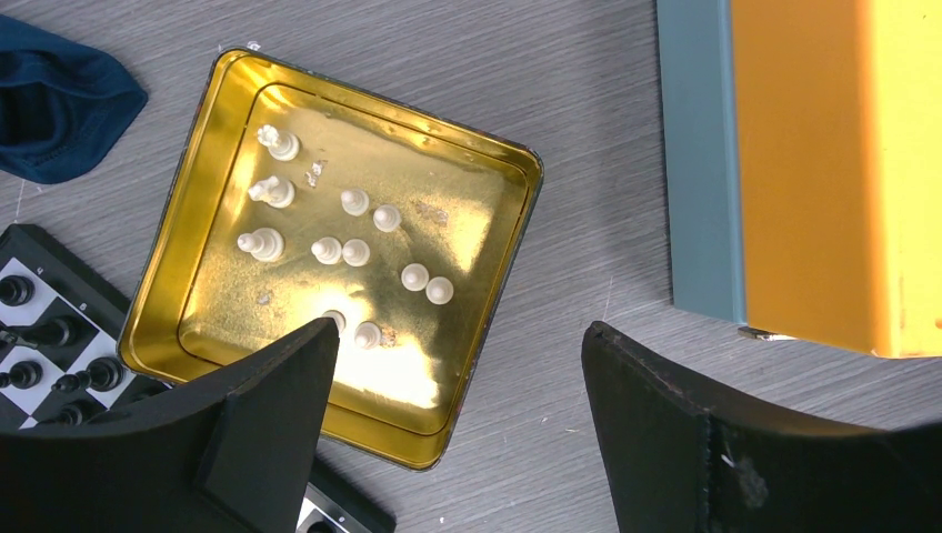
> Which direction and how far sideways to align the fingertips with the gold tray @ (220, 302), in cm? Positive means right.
-14.1
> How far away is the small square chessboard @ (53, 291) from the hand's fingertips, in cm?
25.9
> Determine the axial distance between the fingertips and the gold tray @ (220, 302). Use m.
0.086
